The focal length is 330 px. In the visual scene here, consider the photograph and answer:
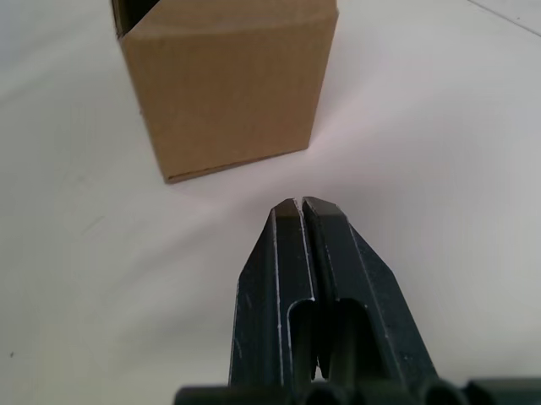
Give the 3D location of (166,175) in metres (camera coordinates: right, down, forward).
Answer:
(-0.043, -0.010, 0.139)

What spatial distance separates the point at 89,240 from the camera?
0.128 metres

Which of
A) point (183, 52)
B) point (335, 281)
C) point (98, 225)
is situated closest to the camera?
point (335, 281)

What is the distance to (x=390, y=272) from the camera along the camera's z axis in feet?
0.217

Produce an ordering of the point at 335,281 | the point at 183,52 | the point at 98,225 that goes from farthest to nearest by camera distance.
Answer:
the point at 98,225 > the point at 183,52 > the point at 335,281

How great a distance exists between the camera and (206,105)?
0.114 metres

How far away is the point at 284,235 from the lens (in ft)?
0.234

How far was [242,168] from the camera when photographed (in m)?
0.149

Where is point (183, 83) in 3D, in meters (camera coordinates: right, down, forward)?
(-0.027, -0.037, 0.103)

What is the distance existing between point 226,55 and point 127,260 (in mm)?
81

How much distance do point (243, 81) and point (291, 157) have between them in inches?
1.99

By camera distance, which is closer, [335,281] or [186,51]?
[335,281]

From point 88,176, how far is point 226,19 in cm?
9.5

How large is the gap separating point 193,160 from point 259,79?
4.4 centimetres

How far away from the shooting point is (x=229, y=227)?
132 millimetres

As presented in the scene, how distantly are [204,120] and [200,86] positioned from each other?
0.61 inches

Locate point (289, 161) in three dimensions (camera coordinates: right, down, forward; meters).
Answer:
(0.009, -0.018, 0.151)

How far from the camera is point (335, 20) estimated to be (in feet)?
0.342

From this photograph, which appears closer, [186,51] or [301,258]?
[301,258]

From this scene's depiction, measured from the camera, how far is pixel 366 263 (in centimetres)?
6.6

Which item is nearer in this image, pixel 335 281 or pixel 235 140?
pixel 335 281

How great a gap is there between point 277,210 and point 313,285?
24mm

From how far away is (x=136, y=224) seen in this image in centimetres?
13.2
